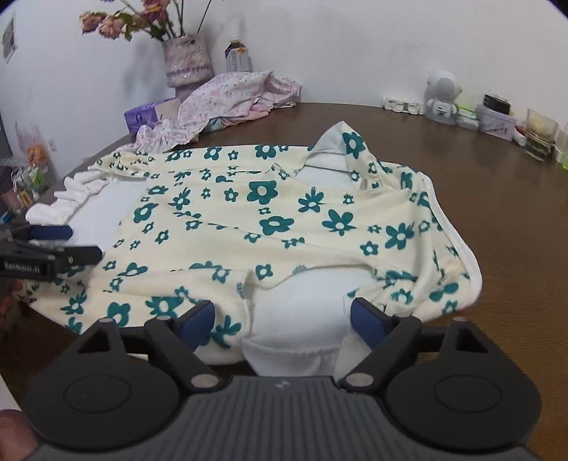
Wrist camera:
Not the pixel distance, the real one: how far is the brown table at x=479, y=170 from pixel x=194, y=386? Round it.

0.44 m

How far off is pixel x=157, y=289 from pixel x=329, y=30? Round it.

0.70 m

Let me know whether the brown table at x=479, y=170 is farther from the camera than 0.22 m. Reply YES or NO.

YES

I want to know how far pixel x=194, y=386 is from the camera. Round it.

0.06 m

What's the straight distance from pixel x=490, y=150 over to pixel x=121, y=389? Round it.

0.60 m

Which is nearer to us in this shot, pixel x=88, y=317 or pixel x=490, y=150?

pixel x=88, y=317

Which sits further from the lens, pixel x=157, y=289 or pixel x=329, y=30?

pixel x=329, y=30

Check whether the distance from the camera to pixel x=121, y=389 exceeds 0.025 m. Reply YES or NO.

YES

